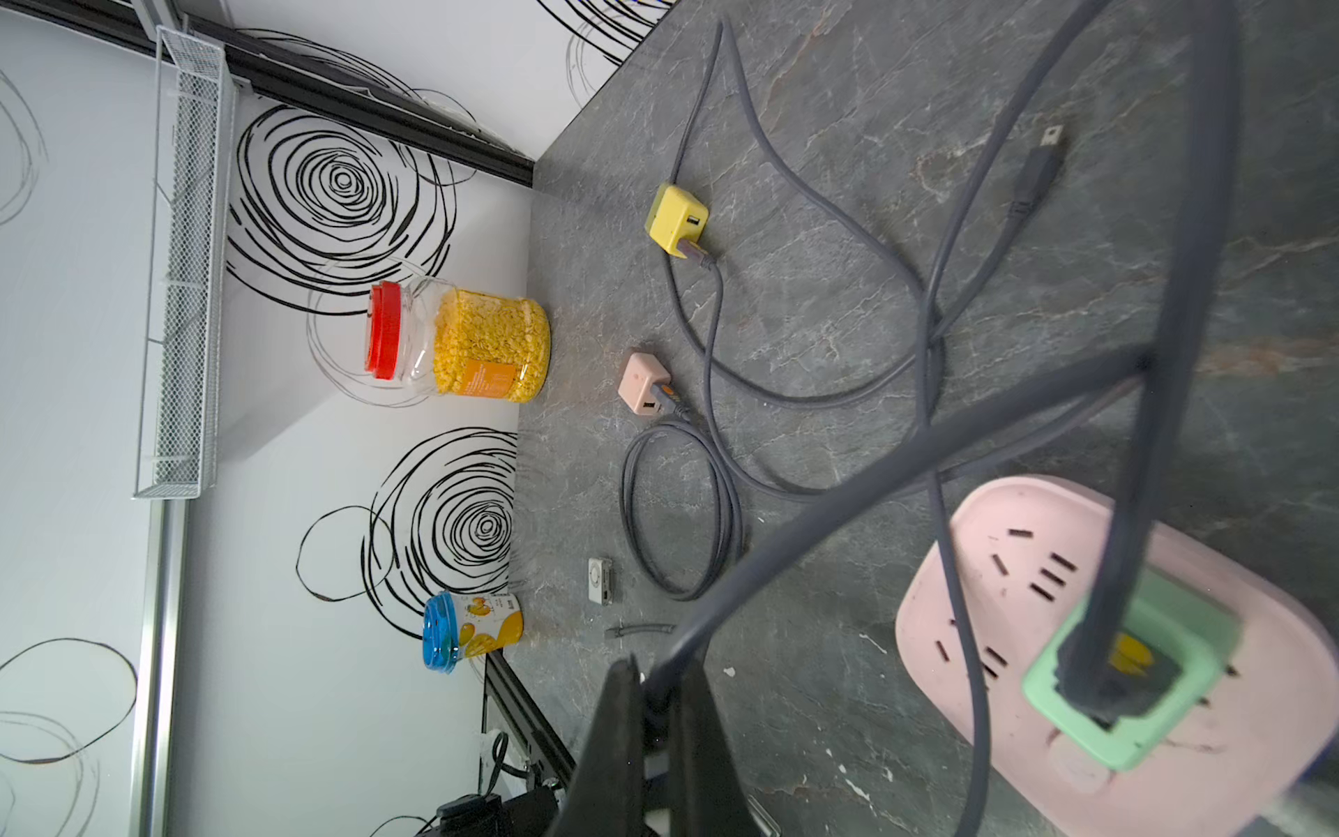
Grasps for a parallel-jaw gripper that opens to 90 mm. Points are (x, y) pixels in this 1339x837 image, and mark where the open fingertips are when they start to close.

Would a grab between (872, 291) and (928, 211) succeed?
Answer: No

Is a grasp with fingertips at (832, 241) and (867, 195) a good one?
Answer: Yes

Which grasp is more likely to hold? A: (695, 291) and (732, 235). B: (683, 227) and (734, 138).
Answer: A

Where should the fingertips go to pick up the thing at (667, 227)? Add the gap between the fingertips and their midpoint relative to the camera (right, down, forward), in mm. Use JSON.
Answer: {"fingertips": [[669, 269], [718, 191]], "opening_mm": 72, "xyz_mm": [29, -139, 379]}

